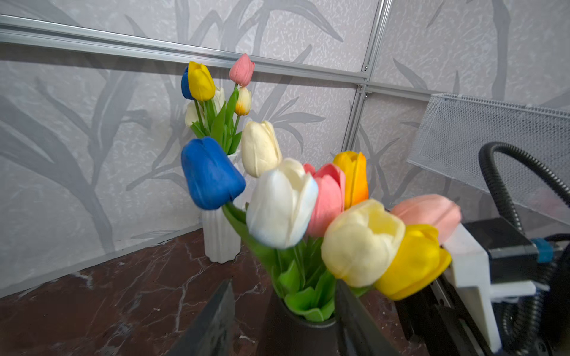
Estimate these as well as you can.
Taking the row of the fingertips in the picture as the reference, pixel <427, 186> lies above it.
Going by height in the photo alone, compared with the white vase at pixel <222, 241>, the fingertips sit lower.
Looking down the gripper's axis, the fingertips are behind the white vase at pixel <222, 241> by 10 inches.
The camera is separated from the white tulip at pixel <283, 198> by 4 inches.
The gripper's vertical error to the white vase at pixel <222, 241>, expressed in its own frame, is 8 inches down.
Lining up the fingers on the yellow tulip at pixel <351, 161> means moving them 2 inches to the right and 1 inch up.
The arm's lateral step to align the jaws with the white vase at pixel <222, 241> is 5 inches to the left.
